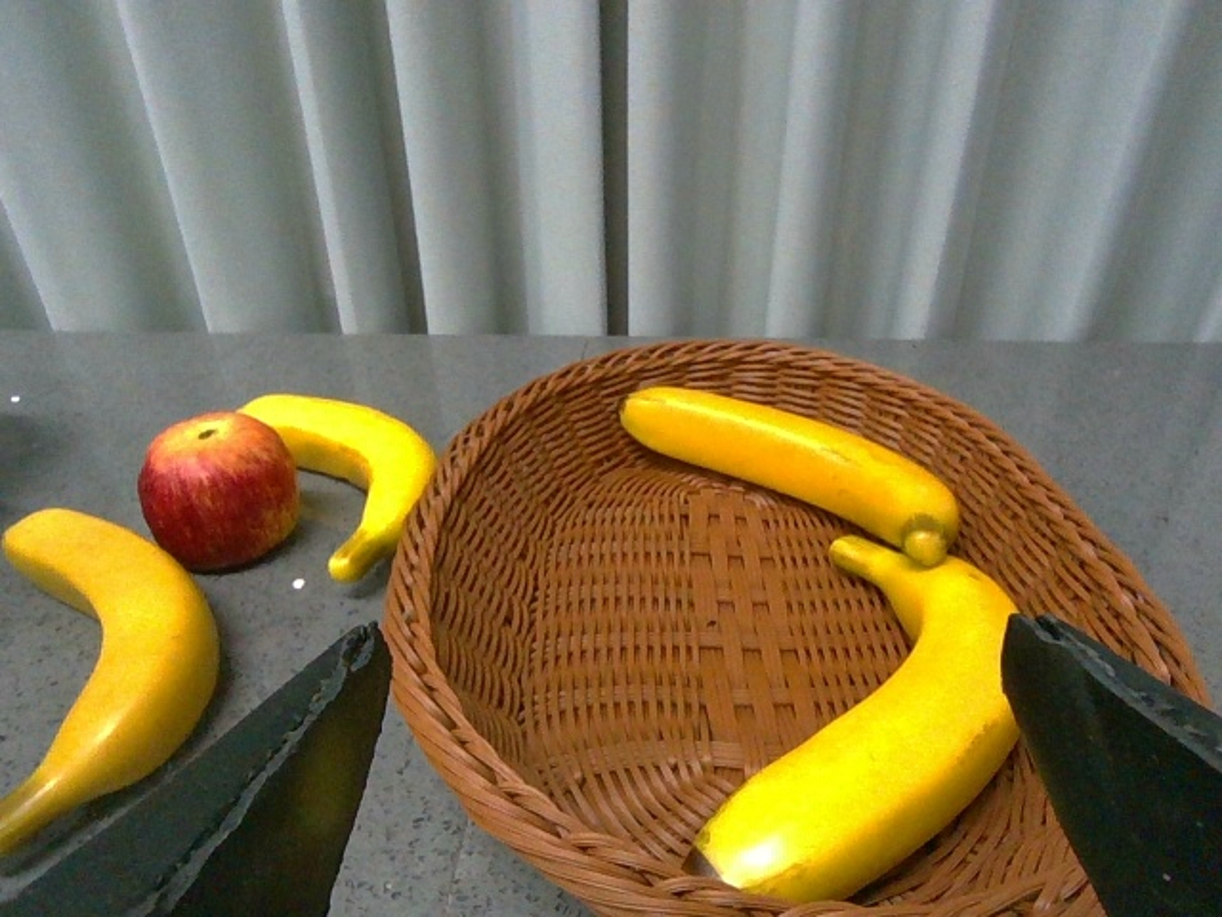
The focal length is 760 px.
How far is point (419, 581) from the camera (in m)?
0.256
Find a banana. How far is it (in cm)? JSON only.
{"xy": [146, 692], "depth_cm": 26.0}
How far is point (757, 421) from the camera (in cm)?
38.7
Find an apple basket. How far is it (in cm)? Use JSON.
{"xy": [621, 625], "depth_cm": 31.7}
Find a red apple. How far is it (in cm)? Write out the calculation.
Location: (218, 476)
Endpoints: (200, 415), (237, 565)
Apparent size = √((237 - 200)² + (565 - 415)²) = 154 px
Physical size ≈ 7.4 cm
Depth = focal length · physical size / apparent size = 760 · 7.4 / 154 = 36.5 cm
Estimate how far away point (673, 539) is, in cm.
37.0
